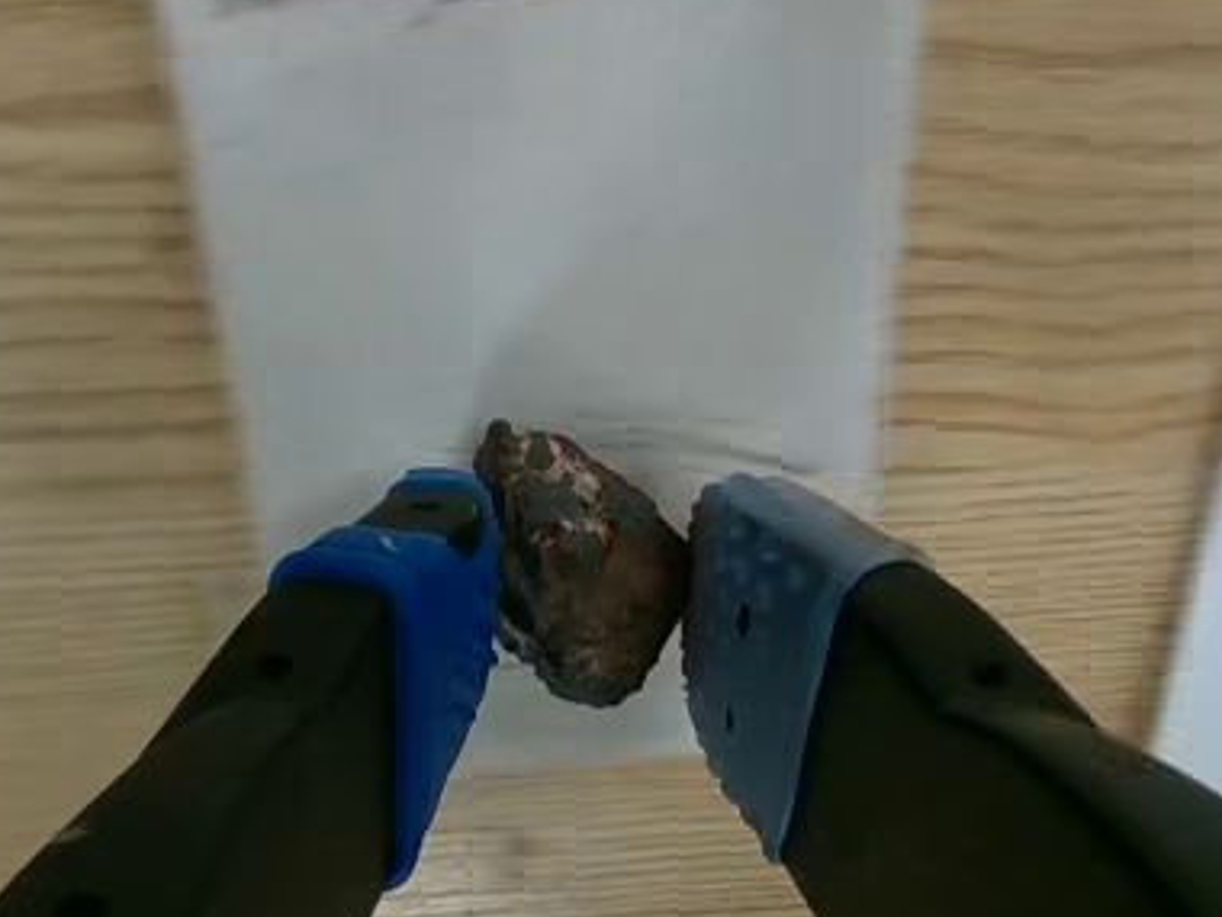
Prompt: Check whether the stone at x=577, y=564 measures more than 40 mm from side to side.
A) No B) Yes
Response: A) No

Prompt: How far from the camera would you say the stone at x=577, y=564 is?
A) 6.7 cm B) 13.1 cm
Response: B) 13.1 cm

